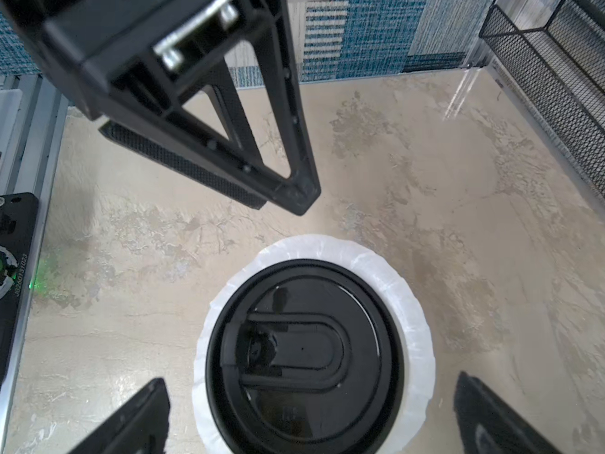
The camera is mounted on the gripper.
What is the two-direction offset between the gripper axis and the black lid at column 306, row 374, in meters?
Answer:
left 0.005 m and down 0.027 m
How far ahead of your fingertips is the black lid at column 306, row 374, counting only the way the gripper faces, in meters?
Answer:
roughly 0.031 m
